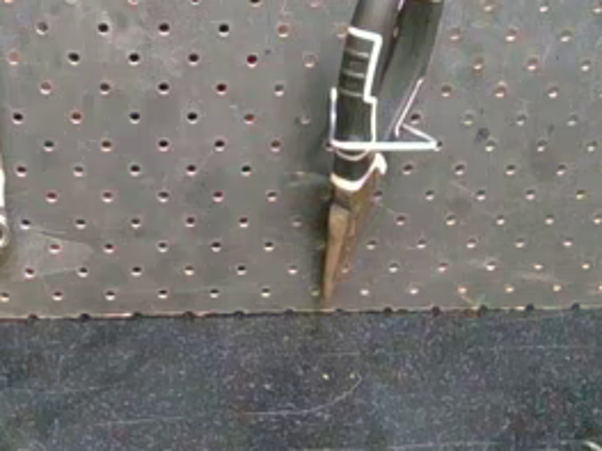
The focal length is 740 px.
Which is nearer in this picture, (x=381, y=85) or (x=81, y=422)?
(x=81, y=422)

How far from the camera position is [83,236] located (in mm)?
348

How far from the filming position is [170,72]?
0.324 metres

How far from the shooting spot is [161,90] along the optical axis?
0.326 meters

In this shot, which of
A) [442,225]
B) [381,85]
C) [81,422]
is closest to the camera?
[81,422]

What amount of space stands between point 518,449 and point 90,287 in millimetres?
207

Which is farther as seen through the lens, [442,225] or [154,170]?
[442,225]

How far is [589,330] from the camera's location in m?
0.404

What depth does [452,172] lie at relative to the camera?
1.221 ft

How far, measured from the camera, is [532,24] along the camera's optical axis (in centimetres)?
34.8

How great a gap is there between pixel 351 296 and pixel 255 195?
0.078 meters

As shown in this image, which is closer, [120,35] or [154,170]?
[120,35]

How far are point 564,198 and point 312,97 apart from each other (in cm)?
14.1

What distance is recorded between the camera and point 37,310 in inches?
14.14

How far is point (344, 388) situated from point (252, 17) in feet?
0.559

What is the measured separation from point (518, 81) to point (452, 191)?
0.194 feet

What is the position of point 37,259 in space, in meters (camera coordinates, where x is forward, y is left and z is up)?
(0.348, 0.129, -0.017)

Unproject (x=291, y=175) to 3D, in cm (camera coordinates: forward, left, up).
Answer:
(35.6, 0.6, 2.4)

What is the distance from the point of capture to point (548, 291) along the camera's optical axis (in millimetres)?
414

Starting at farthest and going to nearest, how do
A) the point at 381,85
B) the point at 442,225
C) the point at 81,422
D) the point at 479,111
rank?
the point at 442,225, the point at 479,111, the point at 381,85, the point at 81,422

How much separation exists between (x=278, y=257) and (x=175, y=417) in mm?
98

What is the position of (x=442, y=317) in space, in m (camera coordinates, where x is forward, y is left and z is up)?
(0.399, -0.071, -0.047)

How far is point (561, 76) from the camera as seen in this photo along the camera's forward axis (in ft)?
1.187
